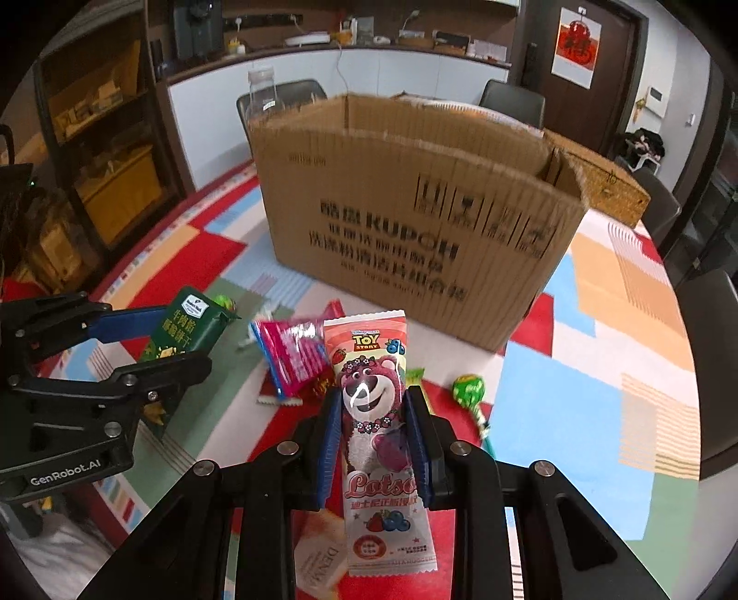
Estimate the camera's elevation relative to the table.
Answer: 20.3 cm
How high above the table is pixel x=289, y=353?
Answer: 3.4 cm
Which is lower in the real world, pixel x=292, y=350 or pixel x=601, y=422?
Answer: pixel x=601, y=422
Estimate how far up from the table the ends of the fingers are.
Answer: 7.6 cm
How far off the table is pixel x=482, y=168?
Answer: 14.9 cm
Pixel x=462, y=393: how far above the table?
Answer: 1.8 cm
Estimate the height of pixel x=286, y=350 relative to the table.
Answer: 3.6 cm
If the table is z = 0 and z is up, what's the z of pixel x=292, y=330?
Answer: 3.8 cm
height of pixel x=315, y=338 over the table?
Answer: 3.2 cm
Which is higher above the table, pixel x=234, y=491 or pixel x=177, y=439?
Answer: pixel x=234, y=491
